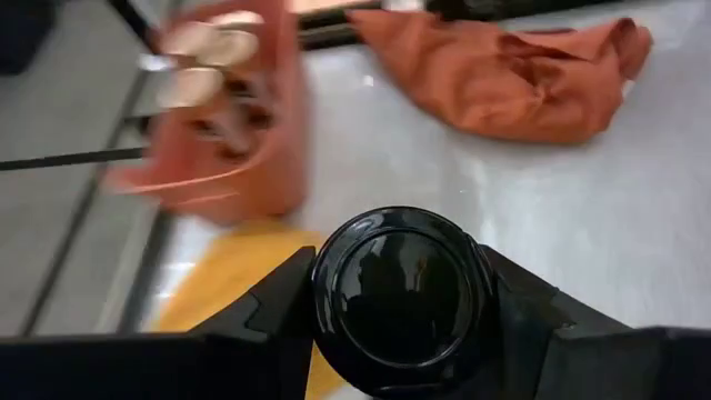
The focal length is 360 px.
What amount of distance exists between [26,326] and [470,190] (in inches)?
79.70

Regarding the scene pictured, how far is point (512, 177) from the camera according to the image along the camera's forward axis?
1.244 feet

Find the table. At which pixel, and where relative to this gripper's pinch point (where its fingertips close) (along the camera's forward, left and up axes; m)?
(622, 211), offset (0.227, -0.240, 0.012)

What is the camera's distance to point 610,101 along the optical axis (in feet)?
1.140

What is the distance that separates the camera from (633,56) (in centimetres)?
36.9

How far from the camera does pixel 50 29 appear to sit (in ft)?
9.334

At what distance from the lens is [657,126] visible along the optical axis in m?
0.369

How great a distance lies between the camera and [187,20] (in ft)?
1.493

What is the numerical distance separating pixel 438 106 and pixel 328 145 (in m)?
0.143

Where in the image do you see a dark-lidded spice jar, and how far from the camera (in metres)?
(402, 299), 0.082 metres

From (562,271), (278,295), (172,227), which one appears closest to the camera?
(278,295)

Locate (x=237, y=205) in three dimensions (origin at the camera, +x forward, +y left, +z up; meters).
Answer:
(0.361, 0.121, -0.001)

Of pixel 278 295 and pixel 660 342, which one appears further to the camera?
pixel 278 295

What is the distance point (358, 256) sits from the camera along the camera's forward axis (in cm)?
8.6

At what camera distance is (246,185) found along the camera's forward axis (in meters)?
0.330

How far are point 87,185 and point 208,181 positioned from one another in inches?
80.91

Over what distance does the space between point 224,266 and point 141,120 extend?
1.000ft

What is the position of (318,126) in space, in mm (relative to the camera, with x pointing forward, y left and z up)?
(478, 53, 103)
